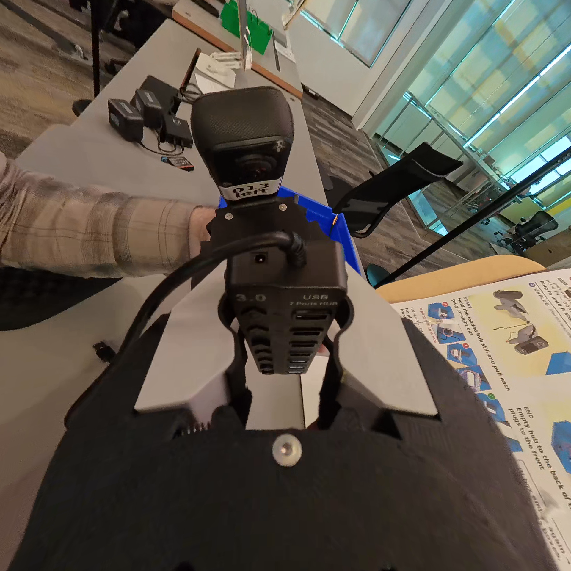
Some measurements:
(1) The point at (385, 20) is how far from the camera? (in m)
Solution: Roughly 3.645 m
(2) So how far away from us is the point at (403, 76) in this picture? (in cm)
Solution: Roughly 396.5 cm
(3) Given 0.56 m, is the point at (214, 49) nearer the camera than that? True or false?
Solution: False
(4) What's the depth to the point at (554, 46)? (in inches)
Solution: Roughly 157.4 in
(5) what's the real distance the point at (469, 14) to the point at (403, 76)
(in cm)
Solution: Roughly 110.5 cm
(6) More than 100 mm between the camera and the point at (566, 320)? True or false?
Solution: True
